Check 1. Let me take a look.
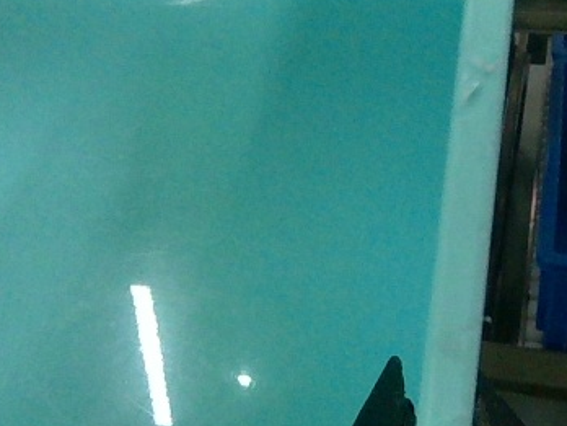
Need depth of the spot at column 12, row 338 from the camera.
17.3 centimetres.

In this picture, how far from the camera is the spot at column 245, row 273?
15.9 centimetres.

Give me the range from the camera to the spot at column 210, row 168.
16.8 centimetres.

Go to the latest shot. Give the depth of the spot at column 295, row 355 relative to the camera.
15.0 centimetres.

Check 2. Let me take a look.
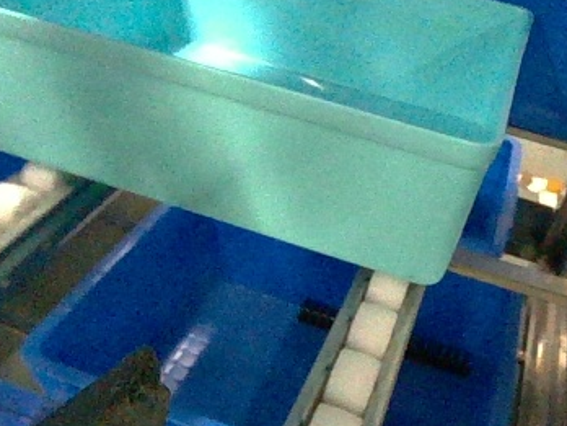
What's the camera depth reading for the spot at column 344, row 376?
33.3 centimetres.

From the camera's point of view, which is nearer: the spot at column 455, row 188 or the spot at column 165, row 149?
The spot at column 455, row 188.

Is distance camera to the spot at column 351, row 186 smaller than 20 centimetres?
Nope.

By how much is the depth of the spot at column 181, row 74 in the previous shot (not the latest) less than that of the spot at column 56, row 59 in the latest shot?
21.2 centimetres.

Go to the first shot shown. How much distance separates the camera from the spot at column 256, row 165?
16.4 centimetres.

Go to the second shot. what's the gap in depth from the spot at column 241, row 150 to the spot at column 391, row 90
18.4 centimetres.

